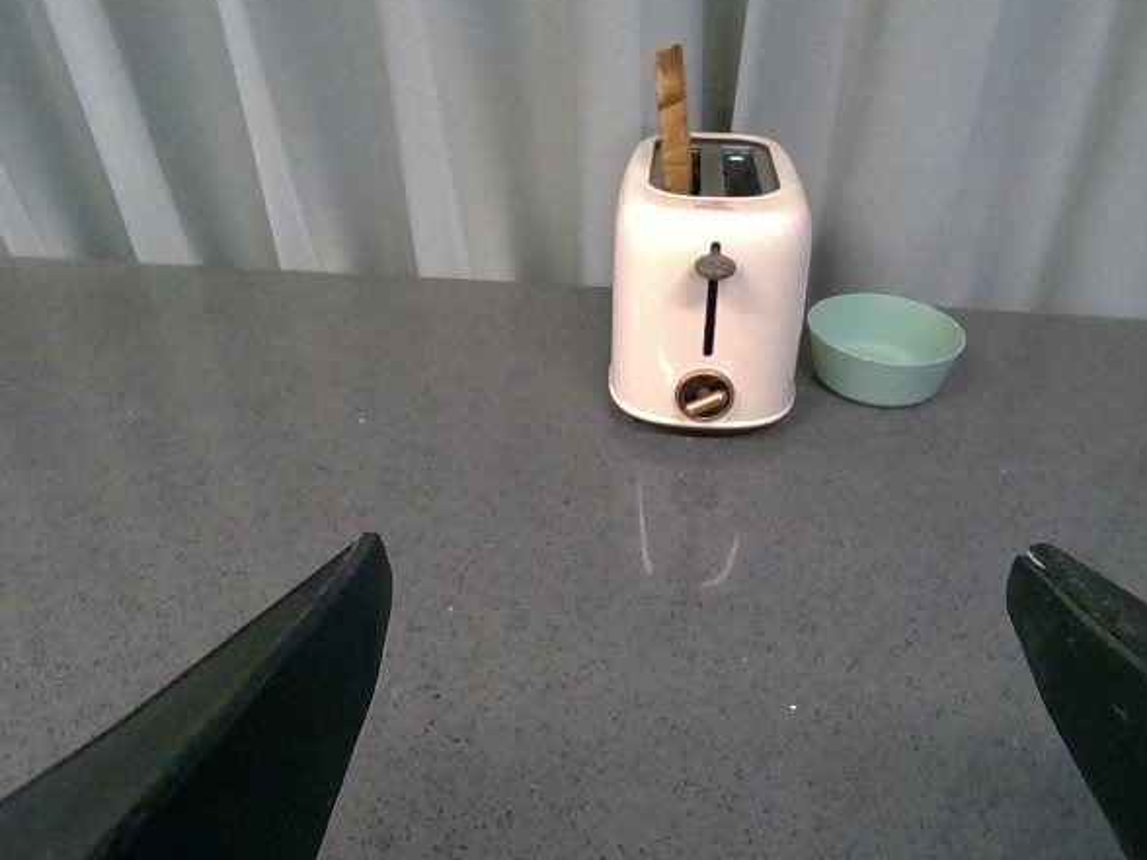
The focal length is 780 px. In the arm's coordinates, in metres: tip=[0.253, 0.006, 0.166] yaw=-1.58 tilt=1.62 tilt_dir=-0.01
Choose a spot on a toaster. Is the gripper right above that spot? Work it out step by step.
Toaster: at (712, 264)
Going straight down, the gripper lands: below the picture
Error right in the picture ≈ 0.046 m
Error up in the picture ≈ 0.359 m
Picture right, in the arm's axes = (cos(yaw), sin(yaw)) = (cos(-1.58), sin(-1.58)) = (-0.009, -1.000)
Picture up, in the arm's axes = (-sin(yaw), cos(yaw)) = (1.000, -0.009)
Move = error right · picture right + error up · picture up = 0.046 · (-0.009, -1.000) + 0.359 · (1.000, -0.009) = (0.359, -0.049) m
Goal = tip + move = (0.253, 0.006) + (0.359, -0.049) = (0.612, -0.043) m
Length of the move = √(0.359² + (-0.049)²) = 0.362 m
Lined up (within 0.02 m)? 0.362 ≥ 0.02, so no
